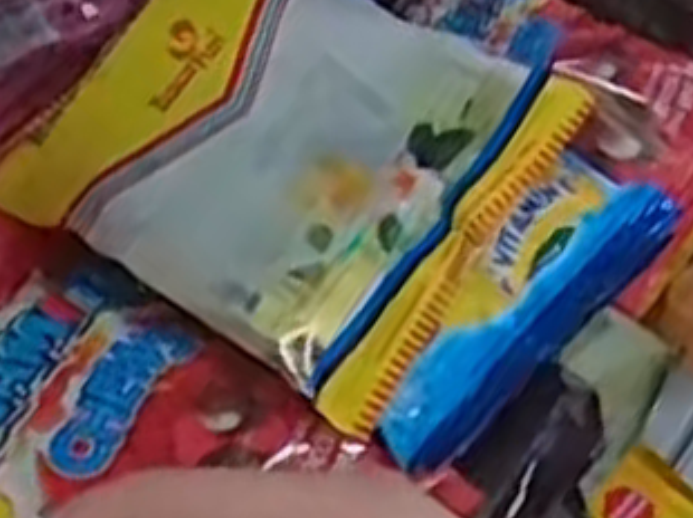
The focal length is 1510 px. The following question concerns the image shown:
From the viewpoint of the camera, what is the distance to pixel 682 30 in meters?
0.687

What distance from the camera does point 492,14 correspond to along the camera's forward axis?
62.0 cm

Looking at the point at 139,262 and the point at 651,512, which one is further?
the point at 651,512

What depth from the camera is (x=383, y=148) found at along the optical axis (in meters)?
0.469

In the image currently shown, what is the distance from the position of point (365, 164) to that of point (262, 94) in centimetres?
4.0

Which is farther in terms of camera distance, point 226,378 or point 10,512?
point 226,378

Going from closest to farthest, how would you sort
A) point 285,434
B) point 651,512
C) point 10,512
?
point 10,512 → point 285,434 → point 651,512

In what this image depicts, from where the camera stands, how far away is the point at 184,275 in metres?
0.450

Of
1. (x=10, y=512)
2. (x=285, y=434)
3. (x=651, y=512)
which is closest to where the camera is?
(x=10, y=512)

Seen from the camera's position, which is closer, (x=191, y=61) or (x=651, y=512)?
(x=191, y=61)

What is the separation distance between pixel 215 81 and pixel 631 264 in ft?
0.486

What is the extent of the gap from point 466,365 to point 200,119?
0.111m

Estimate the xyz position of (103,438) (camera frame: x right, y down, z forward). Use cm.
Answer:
(-6.6, 4.9, 42.3)

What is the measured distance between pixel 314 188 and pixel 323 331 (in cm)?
4.5

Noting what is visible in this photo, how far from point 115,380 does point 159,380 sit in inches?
0.50

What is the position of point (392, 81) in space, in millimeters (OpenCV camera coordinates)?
(14, -56, 480)

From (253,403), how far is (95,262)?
0.234 feet

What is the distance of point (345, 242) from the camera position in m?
0.450

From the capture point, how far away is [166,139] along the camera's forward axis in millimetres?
467

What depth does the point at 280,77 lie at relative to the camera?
47.4 centimetres

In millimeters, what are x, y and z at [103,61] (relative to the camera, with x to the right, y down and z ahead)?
(-75, -62, 478)

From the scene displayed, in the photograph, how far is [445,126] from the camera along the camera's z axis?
1.559ft

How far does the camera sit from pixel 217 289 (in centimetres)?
44.8
